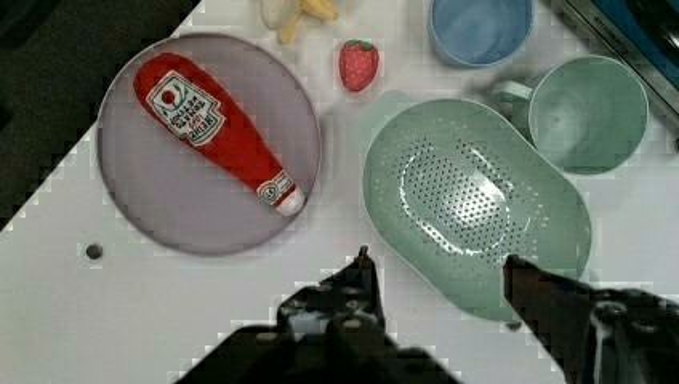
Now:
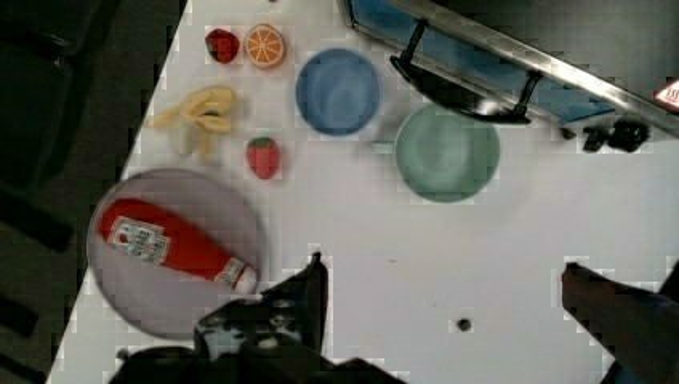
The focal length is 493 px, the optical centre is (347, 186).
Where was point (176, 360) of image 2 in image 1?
on the gripper
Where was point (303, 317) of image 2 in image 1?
on the gripper
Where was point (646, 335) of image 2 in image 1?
on the gripper
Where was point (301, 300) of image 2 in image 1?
on the gripper
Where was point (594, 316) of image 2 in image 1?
on the gripper
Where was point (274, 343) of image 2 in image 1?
on the gripper
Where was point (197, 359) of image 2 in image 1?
on the gripper
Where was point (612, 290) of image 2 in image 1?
on the gripper
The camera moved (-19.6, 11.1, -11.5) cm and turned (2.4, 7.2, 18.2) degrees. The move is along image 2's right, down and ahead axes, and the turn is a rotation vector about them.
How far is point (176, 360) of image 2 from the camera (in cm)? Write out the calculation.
Match in image 1: it moves with the camera, so can't triangulate
Estimated depth ≈ 9.4 cm
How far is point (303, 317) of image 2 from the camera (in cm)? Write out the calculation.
Match in image 1: it moves with the camera, so can't triangulate
Estimated depth ≈ 11.6 cm
